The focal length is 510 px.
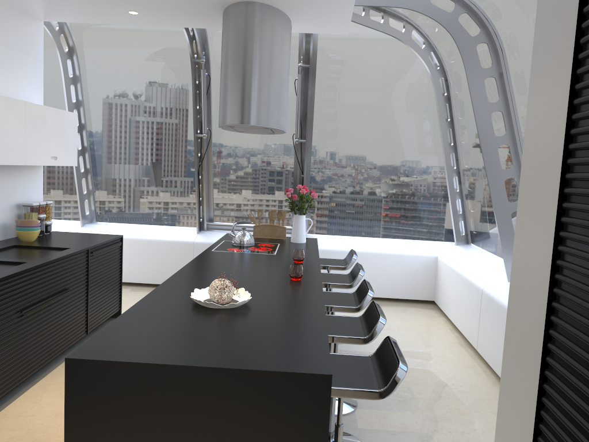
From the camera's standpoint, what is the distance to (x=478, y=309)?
15.3ft

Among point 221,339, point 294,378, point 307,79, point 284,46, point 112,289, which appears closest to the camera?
point 294,378

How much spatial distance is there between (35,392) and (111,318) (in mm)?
1710

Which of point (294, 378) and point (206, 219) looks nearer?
point (294, 378)

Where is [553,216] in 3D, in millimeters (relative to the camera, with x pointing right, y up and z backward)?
(582, 10, -1148)

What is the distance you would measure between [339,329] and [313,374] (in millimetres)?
933

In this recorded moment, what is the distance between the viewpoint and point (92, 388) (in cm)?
193

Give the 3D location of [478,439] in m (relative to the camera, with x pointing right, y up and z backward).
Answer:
(1.14, -1.36, -3.17)

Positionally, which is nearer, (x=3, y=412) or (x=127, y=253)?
(x=3, y=412)

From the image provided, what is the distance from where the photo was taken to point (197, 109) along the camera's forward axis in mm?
6156

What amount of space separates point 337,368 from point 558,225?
1.38 m

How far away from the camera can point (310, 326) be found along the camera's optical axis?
2.46m

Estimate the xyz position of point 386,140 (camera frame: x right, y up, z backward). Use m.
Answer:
(1.15, 1.00, -6.38)

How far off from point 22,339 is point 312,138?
13.4 ft

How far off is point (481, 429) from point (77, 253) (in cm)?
328

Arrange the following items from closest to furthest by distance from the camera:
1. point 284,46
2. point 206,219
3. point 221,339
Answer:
point 221,339 → point 284,46 → point 206,219

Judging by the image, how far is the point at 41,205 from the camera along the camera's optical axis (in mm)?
4769

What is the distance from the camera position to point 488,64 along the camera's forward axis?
4674 mm

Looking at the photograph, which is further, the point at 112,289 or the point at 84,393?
the point at 112,289

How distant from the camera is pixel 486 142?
444cm

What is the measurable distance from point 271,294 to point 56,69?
482 centimetres

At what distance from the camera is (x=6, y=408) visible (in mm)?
3233

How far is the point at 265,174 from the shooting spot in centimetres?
661
